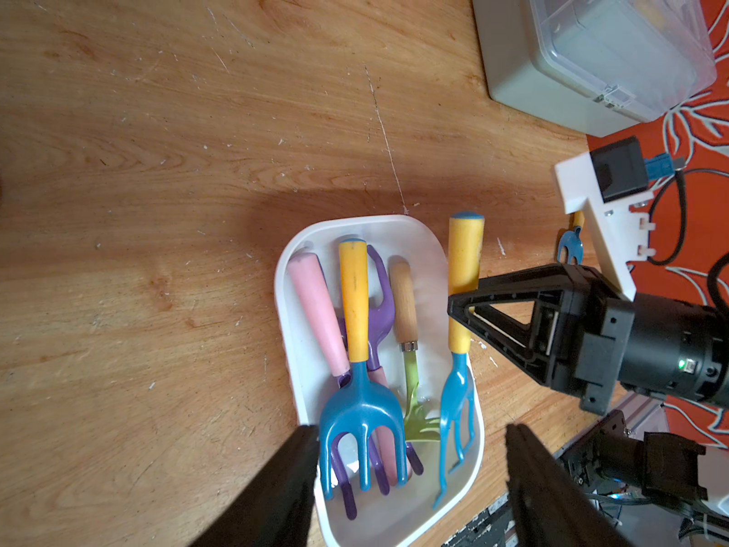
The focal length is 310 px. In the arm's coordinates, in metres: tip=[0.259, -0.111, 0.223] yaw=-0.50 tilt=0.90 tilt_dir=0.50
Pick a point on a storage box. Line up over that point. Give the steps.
Storage box: pixel (281, 293)
Where the gripper would land: (290, 389)
Offset right in the picture: about -0.012 m
Offset up in the picture: about 0.060 m
Picture right, in the arm's axes = (cos(yaw), sin(yaw)) = (cos(-0.50), sin(-0.50)) = (0.878, -0.479)
Picture up, in the arm's axes = (-sin(yaw), cos(yaw)) = (0.479, 0.878)
Move = offset right * picture right + offset up * picture up = -0.012 * (0.878, -0.479) + 0.060 * (0.479, 0.878) = (0.018, 0.058) m
Goal = tip + move = (0.259, -0.111) + (0.018, 0.058) = (0.277, -0.053) m
Length of the move = sqrt(0.018^2 + 0.058^2) = 0.061 m
Lined up before the move (within 0.02 m)? 0.061 >= 0.02, so no
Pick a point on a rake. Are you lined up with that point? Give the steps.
Rake: pixel (456, 403)
Where the gripper would land: (290, 389)
Offset right in the picture: about 0.131 m
Offset up in the picture: about -0.016 m
Picture right, in the arm's axes = (cos(yaw), sin(yaw)) = (cos(-0.50), sin(-0.50)) = (0.878, -0.479)
Picture up, in the arm's axes = (-sin(yaw), cos(yaw)) = (0.479, 0.878)
Move = offset right * picture right + offset up * picture up = 0.131 * (0.878, -0.479) + (-0.016) * (0.479, 0.878) = (0.107, -0.077) m
Goal = tip + move = (0.259, -0.111) + (0.107, -0.077) = (0.366, -0.188) m
Length of the move = sqrt(0.107^2 + (-0.077)^2) = 0.132 m
Lined up (within 0.02 m)? 0.132 >= 0.02, so no
